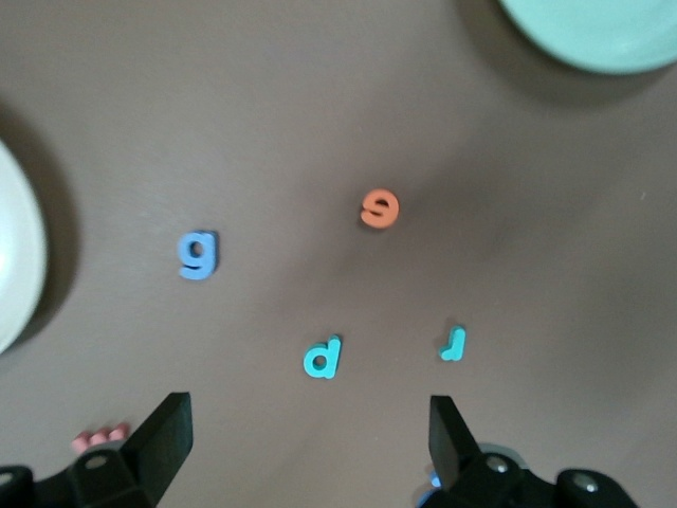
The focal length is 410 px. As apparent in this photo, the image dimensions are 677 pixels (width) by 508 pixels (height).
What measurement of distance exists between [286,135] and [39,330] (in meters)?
0.222

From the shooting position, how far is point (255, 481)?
32.4 centimetres

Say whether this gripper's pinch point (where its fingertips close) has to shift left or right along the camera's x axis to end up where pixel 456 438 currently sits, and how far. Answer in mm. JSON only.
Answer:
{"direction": "right", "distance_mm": 44}

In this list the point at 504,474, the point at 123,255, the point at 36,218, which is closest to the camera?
the point at 504,474

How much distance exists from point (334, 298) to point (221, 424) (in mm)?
132

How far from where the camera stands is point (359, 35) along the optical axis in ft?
0.878

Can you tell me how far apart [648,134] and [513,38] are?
0.125 metres

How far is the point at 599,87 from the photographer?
11.25 inches

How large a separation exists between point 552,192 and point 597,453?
0.757ft

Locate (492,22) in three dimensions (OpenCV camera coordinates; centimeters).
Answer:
(10.1, -15.6, 27.1)

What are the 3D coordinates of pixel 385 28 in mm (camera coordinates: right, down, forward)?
(29, -150, 268)

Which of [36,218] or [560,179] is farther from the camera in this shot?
[560,179]

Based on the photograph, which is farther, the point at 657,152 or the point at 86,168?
the point at 657,152

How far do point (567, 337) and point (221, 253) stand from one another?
274mm

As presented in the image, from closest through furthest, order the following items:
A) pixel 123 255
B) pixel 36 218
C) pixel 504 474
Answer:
pixel 504 474, pixel 36 218, pixel 123 255

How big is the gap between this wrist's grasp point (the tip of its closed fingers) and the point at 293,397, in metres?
0.159

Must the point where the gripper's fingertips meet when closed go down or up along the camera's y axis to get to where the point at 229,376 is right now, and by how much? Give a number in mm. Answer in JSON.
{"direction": "down", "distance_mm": 30}

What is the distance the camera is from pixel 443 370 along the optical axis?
12.57 inches

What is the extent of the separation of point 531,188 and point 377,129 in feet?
0.398

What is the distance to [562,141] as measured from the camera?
292mm

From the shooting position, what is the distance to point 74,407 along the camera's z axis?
0.984ft

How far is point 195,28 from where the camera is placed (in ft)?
0.850

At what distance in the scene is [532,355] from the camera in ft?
1.061

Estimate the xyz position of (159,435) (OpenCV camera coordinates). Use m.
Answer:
(-0.055, 0.054, 0.123)

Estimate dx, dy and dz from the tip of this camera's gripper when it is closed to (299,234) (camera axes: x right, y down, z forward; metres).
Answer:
(-0.018, -0.075, 0.126)

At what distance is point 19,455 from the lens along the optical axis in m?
0.303

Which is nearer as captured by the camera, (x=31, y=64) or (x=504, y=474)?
(x=504, y=474)
